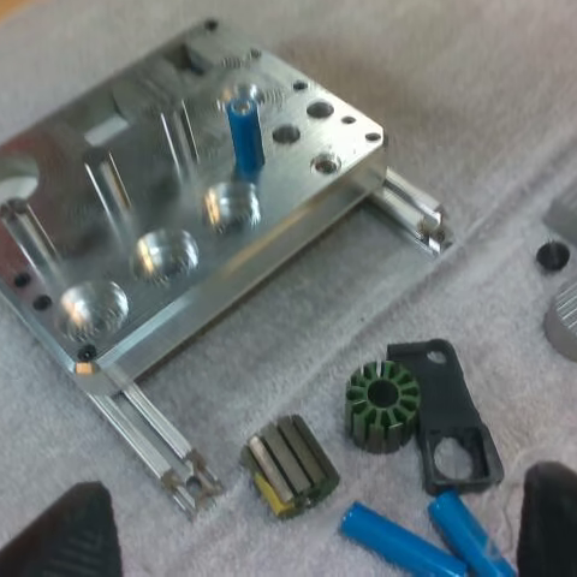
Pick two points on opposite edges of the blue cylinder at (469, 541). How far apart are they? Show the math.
Actual size ≈ 1.8 cm
Endpoints: (455, 552), (483, 531)
Size in the image = √((483 - 455)² + (552 - 531)²) = 35 px
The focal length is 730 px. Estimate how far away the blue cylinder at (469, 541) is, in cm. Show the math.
Depth = focal length · actual size / size in the image = 730 · 1.8 / 35 = 37.5 cm
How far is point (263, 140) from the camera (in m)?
0.48
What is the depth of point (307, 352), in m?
0.45
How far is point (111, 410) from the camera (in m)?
0.42
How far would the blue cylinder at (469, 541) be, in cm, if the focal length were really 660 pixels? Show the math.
Depth = focal length · actual size / size in the image = 660 · 1.8 / 35 = 33.9 cm
